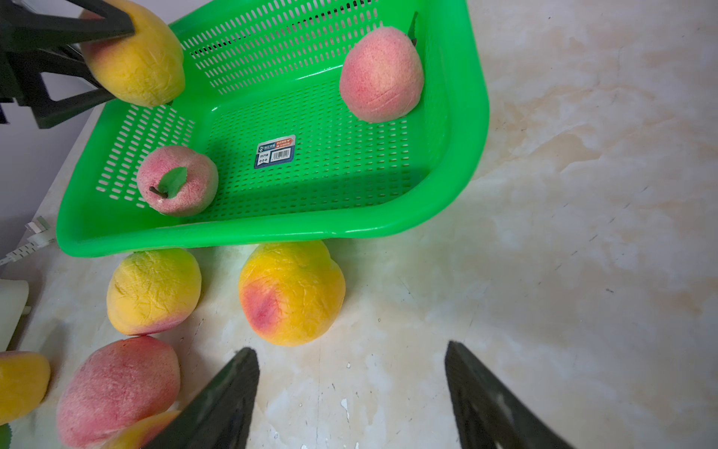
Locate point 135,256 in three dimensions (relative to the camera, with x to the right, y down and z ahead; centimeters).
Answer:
(-19.4, 3.3, 22.7)

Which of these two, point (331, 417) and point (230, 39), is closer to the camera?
point (331, 417)

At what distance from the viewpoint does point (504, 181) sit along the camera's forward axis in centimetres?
20.4

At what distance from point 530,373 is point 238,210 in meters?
0.296

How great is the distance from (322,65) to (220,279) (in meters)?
0.265

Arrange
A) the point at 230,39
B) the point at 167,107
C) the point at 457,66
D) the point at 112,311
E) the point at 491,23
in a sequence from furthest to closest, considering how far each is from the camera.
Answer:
the point at 167,107 > the point at 230,39 > the point at 491,23 > the point at 112,311 > the point at 457,66

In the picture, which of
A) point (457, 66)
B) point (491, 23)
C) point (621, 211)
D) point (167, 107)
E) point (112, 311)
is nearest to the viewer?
point (457, 66)

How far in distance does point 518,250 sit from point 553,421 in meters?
0.098

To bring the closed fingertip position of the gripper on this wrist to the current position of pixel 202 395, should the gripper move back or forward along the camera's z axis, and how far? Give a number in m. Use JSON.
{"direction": "back", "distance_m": 0.023}

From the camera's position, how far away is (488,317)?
0.583ft

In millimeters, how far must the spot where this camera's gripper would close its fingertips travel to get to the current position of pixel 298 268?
89

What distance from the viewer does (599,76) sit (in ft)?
0.672

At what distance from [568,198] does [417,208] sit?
0.141 meters

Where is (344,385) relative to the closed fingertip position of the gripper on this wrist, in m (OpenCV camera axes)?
(-0.006, 0.072, 0.102)

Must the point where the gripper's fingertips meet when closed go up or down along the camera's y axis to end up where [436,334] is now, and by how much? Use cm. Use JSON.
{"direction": "down", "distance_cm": 2.9}

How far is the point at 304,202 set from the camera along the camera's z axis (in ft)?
0.876

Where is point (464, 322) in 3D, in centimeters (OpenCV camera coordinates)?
(8.2, 7.1, 18.2)

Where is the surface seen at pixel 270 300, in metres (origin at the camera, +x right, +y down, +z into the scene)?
(-0.053, 0.051, 0.166)

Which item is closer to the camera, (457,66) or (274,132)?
(457,66)

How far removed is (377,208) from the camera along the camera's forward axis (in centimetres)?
13.4

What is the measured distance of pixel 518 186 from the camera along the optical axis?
199 mm

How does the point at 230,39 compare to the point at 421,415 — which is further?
the point at 230,39

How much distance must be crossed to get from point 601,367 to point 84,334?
0.517m

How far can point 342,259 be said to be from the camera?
0.758 feet

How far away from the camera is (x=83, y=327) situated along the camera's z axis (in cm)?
32.2

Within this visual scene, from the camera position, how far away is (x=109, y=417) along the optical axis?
18.8 centimetres

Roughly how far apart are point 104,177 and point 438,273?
354mm
